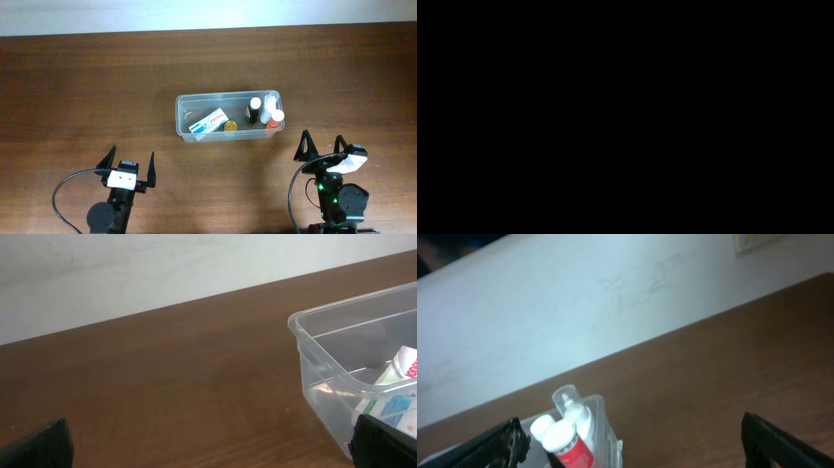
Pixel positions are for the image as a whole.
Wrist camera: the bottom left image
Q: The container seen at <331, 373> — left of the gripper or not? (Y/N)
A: N.
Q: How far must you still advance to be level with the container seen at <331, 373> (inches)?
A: 4.8
